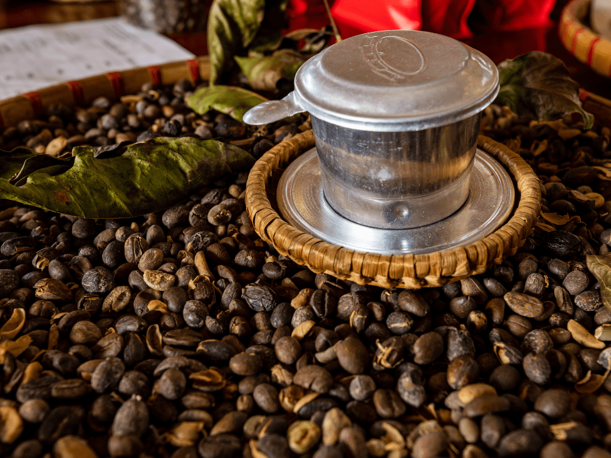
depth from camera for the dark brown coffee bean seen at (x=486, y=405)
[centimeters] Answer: About 22.2 cm
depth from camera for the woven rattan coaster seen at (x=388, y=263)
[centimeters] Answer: About 24.0 cm
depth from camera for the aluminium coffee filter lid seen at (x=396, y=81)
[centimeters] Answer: About 23.1 cm
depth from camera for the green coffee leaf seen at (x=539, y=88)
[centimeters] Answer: About 32.9 cm
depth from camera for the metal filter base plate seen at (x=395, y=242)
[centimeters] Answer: About 25.7 cm
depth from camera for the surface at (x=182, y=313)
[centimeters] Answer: About 26.3 cm
